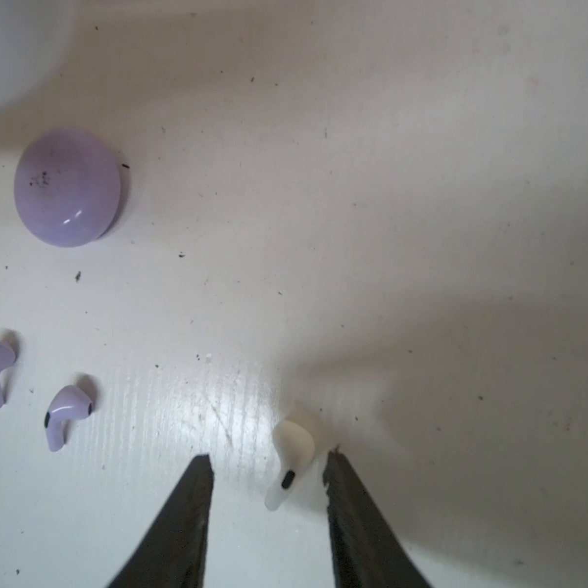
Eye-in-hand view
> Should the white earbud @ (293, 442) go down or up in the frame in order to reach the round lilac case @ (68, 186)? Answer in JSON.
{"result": "up"}
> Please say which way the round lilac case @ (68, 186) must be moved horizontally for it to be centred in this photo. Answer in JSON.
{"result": "right"}
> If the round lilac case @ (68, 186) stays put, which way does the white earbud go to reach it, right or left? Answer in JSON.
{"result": "left"}
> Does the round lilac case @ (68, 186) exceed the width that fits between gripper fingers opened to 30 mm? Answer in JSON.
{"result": true}
